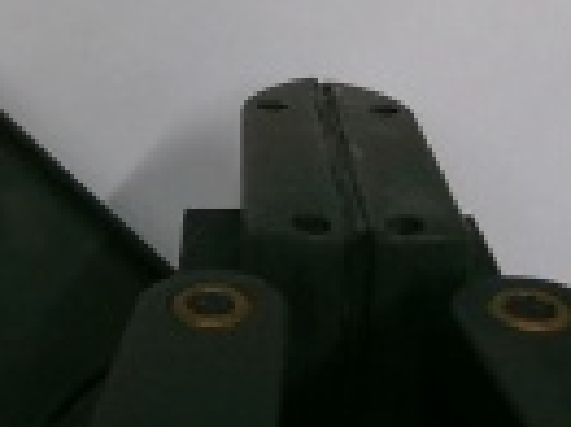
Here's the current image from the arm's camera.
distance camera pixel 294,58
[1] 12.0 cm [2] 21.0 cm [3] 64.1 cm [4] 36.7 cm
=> [1]
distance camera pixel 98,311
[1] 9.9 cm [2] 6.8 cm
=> [1]
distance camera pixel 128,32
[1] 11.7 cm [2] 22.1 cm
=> [1]
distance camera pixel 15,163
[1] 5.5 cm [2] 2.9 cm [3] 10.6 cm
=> [3]
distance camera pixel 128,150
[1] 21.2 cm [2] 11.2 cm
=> [2]
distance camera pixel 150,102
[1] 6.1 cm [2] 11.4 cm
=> [2]
